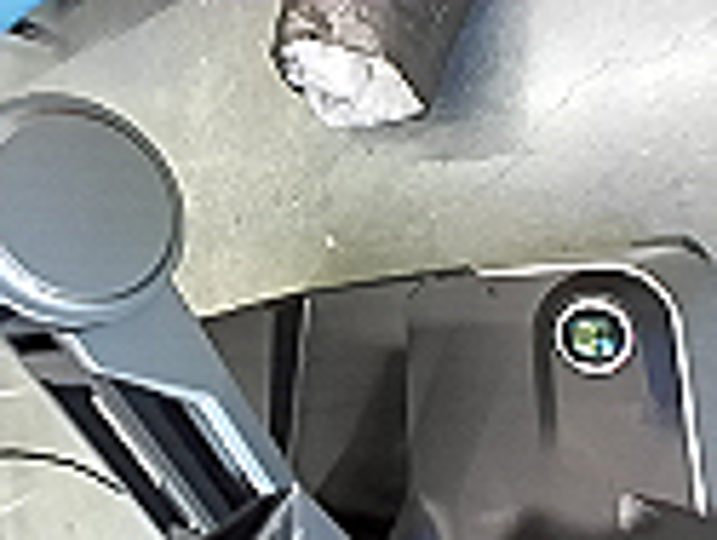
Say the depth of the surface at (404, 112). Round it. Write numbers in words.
twenty-seven inches
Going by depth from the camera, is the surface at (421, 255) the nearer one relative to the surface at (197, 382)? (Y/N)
N
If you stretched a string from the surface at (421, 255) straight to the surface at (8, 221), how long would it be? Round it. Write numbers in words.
twenty-three inches
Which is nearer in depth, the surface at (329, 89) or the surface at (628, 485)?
the surface at (628, 485)
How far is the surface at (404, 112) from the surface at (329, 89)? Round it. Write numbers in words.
five inches
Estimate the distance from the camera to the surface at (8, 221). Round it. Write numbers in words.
ten inches
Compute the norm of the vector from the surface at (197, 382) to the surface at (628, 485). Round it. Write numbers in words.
twelve inches
